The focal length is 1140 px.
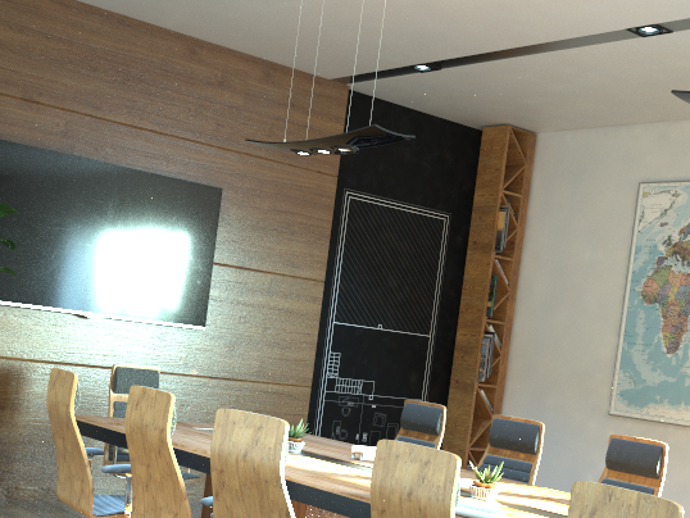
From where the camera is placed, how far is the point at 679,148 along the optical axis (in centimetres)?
1000

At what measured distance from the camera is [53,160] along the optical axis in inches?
327

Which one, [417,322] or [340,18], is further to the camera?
[417,322]

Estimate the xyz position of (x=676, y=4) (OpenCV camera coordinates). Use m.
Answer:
(1.98, -1.51, 7.10)

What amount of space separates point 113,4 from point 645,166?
479cm

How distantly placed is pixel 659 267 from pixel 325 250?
9.45ft

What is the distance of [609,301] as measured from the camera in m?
10.3

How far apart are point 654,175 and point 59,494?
6219 millimetres

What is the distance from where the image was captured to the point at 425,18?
796 cm

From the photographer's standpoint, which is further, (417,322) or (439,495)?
(417,322)

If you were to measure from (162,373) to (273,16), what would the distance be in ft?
9.50

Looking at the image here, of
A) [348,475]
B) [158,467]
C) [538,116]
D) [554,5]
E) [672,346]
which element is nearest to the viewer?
[158,467]

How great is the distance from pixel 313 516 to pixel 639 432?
15.5 ft

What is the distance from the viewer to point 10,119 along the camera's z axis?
818 cm

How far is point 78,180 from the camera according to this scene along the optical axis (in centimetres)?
844

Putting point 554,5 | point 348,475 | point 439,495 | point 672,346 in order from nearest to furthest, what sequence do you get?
point 439,495, point 348,475, point 554,5, point 672,346

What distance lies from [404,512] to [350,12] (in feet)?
16.1

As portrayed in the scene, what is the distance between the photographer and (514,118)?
10.7m

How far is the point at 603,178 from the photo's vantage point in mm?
10556

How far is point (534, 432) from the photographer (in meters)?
6.95

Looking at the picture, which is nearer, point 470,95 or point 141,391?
point 141,391

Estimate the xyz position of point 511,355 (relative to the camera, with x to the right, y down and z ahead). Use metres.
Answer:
(1.61, 0.94, 11.05)

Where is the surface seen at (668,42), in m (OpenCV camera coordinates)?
(2.16, -1.43, 7.87)
